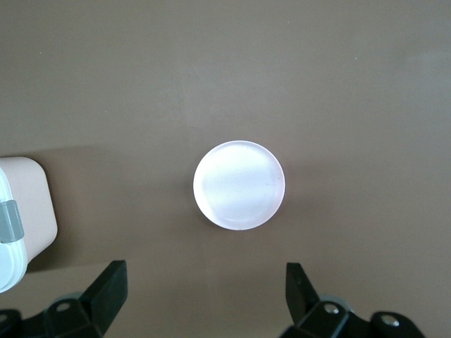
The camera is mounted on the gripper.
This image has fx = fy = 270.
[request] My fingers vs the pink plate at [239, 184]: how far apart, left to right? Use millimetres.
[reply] right: 41 mm
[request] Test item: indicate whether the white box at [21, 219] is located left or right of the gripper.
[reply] left
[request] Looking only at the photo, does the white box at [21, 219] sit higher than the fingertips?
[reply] yes
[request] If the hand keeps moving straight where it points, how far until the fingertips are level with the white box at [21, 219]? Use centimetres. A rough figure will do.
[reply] roughly 28 cm
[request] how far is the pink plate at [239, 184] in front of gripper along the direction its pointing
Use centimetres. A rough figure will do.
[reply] roughly 40 cm
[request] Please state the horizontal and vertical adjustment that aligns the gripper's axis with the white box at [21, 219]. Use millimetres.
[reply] left: 326 mm; down: 54 mm
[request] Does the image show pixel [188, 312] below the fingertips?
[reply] yes
